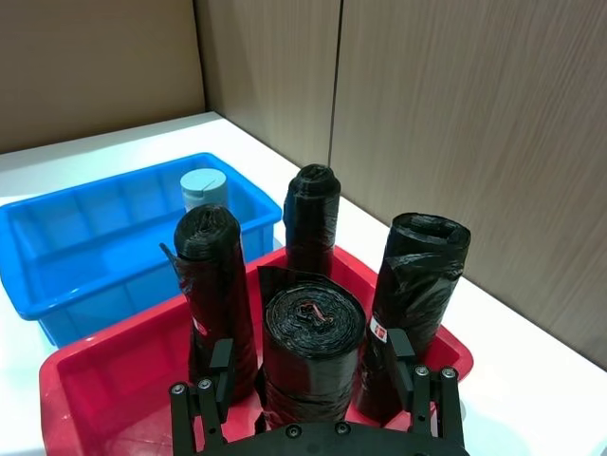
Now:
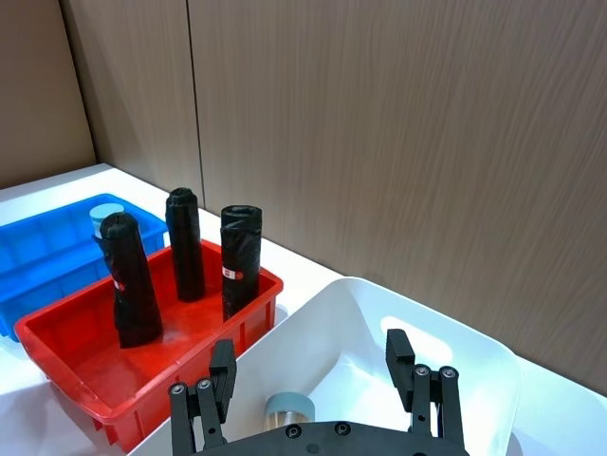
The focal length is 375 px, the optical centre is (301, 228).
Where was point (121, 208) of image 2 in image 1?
[222, 178]
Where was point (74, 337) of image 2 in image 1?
[133, 377]
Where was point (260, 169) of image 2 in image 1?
[426, 141]
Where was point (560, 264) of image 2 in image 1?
out of view
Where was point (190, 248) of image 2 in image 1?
[316, 262]
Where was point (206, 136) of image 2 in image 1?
[347, 83]
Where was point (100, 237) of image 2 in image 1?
[174, 247]
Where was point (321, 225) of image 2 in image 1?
[519, 245]
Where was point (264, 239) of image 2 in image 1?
hidden
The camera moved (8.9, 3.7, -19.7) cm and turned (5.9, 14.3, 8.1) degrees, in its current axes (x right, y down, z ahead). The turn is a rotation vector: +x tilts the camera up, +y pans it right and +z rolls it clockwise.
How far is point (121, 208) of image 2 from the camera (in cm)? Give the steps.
Match in image 1: (222, 178)
Lens distortion: small
Without the rotation = (222, 178) rotated by (-5.9, -14.3, -8.1) degrees = (114, 234)
Parallax in y = 234 - 208 = 26 px
Pixels from centre = 234 - 228 = 6 px
Depth = (focal length · move down - pixels from centre · move ahead) / parallax = (375 · 3.7 - 6 · (-19.7)) / 26 = (1387.5 - (-118.2)) / 26 = 1505.7 / 26 = 57.9 cm
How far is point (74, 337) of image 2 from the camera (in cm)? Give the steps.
Match in image 1: (133, 377)
Lens distortion: small
Without the rotation = (133, 377) rotated by (-5.9, -14.3, -8.1) degrees = (22, 488)
Parallax in y = 488 - 337 = 151 px
Pixels from centre = 488 - 228 = 260 px
Depth = (focal length · move down - pixels from centre · move ahead) / parallax = (375 · 3.7 - 260 · (-19.7)) / 151 = (1387.5 - (-5122)) / 151 = 6509.5 / 151 = 43.1 cm
